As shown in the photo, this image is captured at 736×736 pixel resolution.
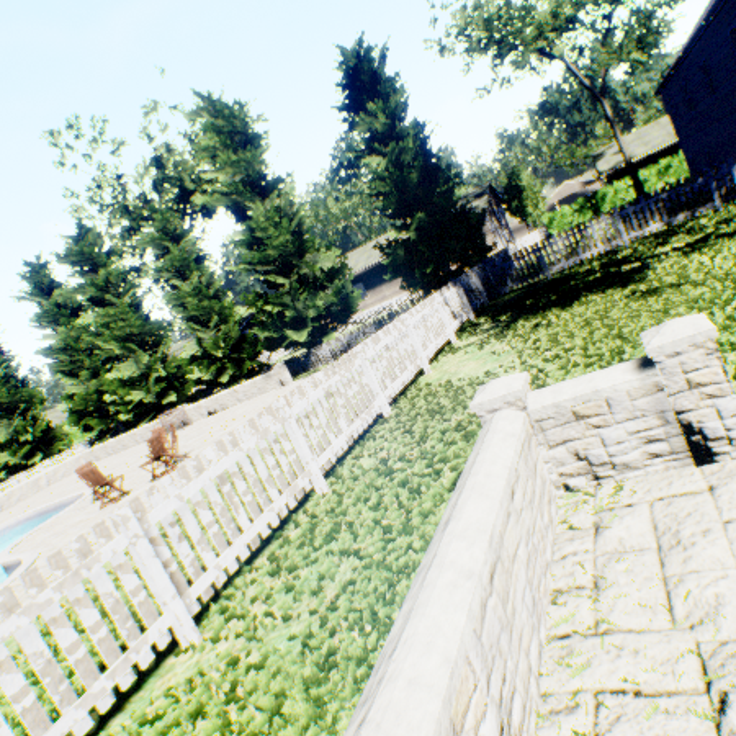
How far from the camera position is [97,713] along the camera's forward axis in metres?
4.45

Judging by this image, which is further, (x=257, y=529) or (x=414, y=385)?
(x=414, y=385)

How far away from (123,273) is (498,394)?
30222 mm

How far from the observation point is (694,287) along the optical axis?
8.39 meters

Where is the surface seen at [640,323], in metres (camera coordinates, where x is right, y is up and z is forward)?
(4.13, 0.69, 7.78)

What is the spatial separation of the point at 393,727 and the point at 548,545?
7.09 ft

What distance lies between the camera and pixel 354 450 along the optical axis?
8393mm

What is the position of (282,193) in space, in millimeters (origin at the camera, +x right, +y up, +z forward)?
(-4091, 8410, 25165)

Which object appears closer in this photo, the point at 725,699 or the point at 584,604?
the point at 725,699

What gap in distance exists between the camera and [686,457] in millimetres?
3801

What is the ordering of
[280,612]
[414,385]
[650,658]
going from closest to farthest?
[650,658] < [280,612] < [414,385]

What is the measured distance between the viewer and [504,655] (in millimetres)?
2403

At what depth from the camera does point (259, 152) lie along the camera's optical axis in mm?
24040

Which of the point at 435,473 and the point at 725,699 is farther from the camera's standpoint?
the point at 435,473

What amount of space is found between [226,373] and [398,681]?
26.4 meters

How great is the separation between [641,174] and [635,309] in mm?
35565

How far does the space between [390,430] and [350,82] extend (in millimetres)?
18518

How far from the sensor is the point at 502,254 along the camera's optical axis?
978 inches

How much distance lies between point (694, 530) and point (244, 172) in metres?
24.5

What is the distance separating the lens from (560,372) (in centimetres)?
726

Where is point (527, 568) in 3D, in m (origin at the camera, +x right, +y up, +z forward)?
(0.93, -1.16, 3.04)

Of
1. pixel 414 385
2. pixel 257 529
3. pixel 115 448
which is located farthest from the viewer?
pixel 115 448

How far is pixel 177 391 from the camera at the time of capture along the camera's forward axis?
30.7 m
